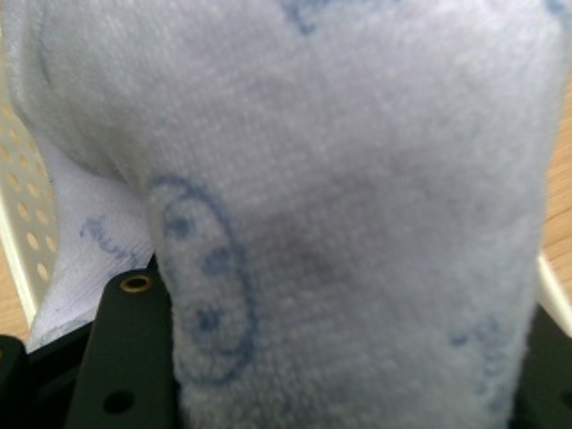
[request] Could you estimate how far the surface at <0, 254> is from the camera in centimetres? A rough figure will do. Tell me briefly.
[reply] 23 cm.
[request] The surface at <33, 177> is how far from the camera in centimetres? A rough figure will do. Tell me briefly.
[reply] Close to 19 cm.
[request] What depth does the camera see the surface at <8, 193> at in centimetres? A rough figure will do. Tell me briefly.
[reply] 16 cm, roughly.
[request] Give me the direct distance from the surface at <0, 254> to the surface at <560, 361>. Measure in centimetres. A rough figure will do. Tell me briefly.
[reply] Roughly 28 cm.
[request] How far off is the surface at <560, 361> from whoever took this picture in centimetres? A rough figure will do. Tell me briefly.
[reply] The depth is 6 cm.
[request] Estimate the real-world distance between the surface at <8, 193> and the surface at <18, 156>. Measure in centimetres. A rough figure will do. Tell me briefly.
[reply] Roughly 3 cm.
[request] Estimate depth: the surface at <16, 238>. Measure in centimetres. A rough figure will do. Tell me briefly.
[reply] I'd say 16 cm.
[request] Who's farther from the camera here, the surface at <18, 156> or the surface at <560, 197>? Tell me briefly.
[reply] the surface at <560, 197>
